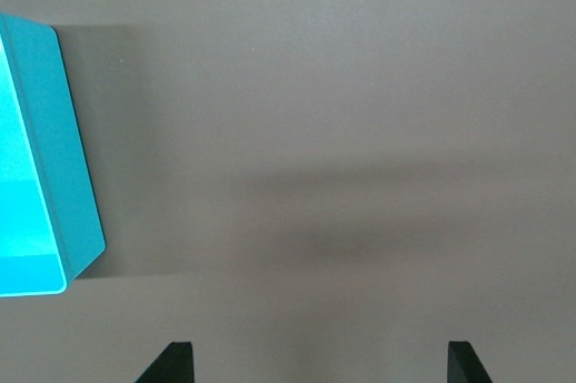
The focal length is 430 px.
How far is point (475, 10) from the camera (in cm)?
51.1
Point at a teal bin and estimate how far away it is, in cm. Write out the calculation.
Location: (68, 241)
Edges: (47, 27), (47, 293)
Apparent size = 293 − 27 = 266 px
Actual size ≈ 31.7 cm
Distance from the camera = focal length × actual size / apparent size = 430 × 31.7 / 266 = 51.2 cm
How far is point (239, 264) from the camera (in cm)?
60.7
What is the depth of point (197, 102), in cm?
54.5
